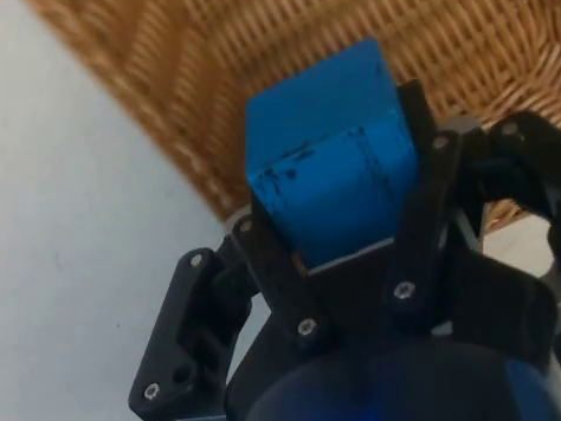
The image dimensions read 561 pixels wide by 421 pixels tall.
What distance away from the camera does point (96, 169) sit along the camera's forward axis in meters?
0.377

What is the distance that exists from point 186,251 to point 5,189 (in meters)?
0.105

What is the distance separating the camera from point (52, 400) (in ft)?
1.641

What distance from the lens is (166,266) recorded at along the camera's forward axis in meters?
0.424

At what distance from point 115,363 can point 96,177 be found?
0.156 metres

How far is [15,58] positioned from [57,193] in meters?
0.079

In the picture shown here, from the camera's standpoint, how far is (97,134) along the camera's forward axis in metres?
0.363

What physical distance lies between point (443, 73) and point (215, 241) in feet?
0.512

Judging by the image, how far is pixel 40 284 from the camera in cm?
42.8

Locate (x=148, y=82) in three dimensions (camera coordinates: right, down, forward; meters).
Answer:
(-0.052, -0.050, 0.282)

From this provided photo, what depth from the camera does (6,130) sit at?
35.9cm

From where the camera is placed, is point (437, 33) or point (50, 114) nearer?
point (437, 33)

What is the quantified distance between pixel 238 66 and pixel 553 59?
0.467 ft

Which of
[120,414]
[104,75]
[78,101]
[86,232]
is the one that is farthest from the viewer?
[120,414]

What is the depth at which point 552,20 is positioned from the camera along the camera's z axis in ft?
1.088

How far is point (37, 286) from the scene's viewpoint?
429mm

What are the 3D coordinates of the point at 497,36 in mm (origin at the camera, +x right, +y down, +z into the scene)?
(96, -77, 332)

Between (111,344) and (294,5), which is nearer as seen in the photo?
(294,5)

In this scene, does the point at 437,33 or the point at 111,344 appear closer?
the point at 437,33

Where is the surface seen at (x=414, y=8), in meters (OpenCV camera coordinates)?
(0.057, -0.086, 0.319)

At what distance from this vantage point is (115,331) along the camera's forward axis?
45.7 centimetres

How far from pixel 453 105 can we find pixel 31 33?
7.81 inches

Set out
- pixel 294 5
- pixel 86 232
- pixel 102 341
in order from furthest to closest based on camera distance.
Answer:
pixel 102 341 > pixel 86 232 > pixel 294 5
